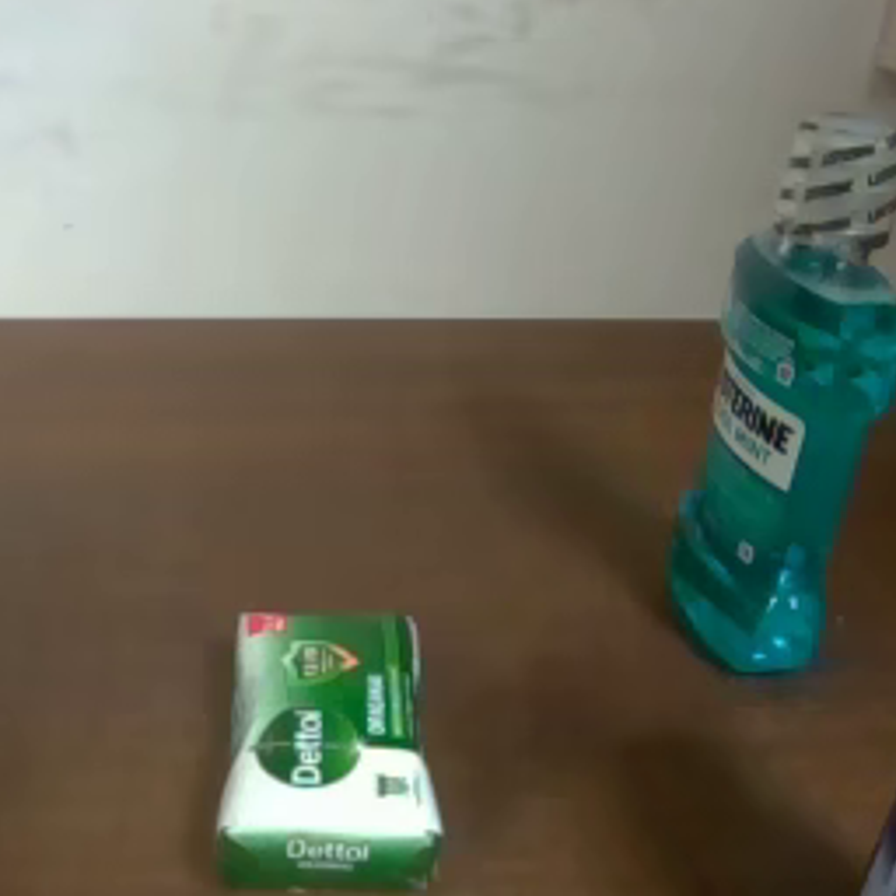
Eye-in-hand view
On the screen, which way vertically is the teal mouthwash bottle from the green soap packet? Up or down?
up
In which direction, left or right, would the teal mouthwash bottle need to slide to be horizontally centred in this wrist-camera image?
left
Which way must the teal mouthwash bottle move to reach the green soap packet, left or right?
left
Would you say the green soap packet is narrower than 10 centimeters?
Yes
